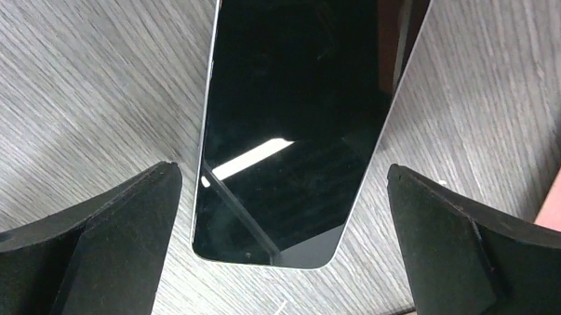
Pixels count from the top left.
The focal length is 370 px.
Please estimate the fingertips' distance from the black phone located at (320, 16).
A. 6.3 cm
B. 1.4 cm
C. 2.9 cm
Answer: A
